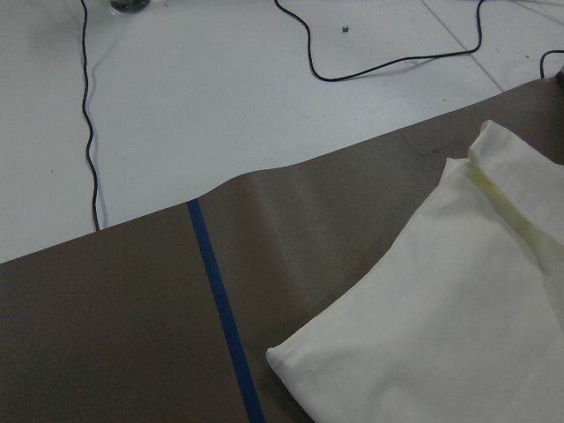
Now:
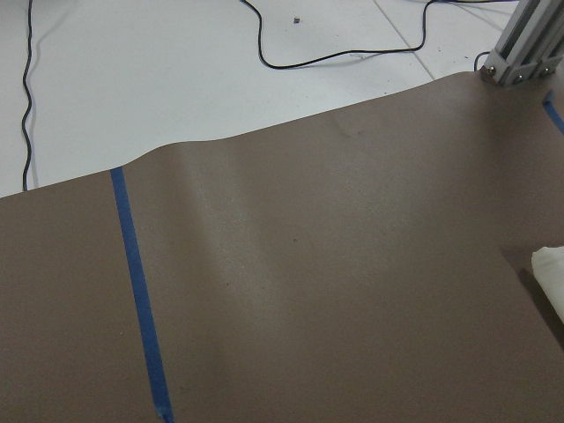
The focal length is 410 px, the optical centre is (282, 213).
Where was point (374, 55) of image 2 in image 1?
[430, 61]
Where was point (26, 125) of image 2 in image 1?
[90, 153]
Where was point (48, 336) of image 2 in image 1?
[144, 375]
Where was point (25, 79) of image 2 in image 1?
[84, 108]
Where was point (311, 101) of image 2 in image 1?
[368, 113]
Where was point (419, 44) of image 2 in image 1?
[476, 45]
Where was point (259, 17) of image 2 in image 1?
[307, 28]
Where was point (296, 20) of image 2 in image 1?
[345, 29]
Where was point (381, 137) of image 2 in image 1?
[457, 154]
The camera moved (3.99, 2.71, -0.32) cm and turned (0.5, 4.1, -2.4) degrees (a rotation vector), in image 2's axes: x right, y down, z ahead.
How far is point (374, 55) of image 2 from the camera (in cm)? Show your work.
In image 1: (430, 61)
Lens distortion: small
Corrected for the turn = (430, 61) rotated by (-0.5, -4.1, 2.4) degrees = (403, 74)
Disparity in x = 403 - 374 = 29 px
Pixels from centre = 403 - 282 = 121 px
Depth = (focal length * move right - pixels from centre * move ahead) / disparity = (410 * 3.99 - 121 * (-0.32)) / 29 = (1635.9 - (-38.72)) / 29 = 1674.62 / 29 = 57.7 cm
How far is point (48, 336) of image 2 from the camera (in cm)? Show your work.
In image 1: (144, 375)
Lens distortion: small
Corrected for the turn = (144, 375) rotated by (-0.5, -4.1, 2.4) degrees = (103, 377)
Disparity in x = 103 - 48 = 55 px
Pixels from centre = 103 - 282 = -179 px
Depth = (focal length * move right - pixels from centre * move ahead) / disparity = (410 * 3.99 - (-179) * (-0.32)) / 55 = (1635.9 - 57.28) / 55 = 1578.62 / 55 = 28.7 cm
